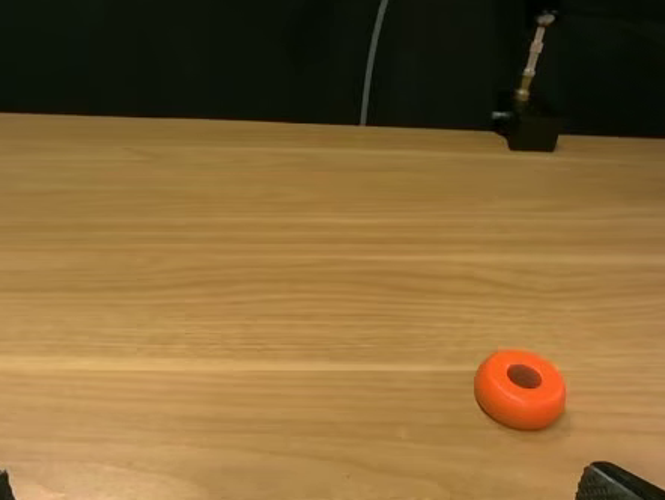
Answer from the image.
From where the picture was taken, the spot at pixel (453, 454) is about 271 millimeters away.
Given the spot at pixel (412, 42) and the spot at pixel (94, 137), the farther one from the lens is the spot at pixel (412, 42).
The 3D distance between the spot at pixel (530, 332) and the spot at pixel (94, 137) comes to 408 millimeters.
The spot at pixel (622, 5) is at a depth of 698 millimeters.
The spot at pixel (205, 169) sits 498 millimeters from the camera.
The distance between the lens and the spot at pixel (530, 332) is 355 millimeters.
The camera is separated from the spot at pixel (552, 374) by 296 millimeters.
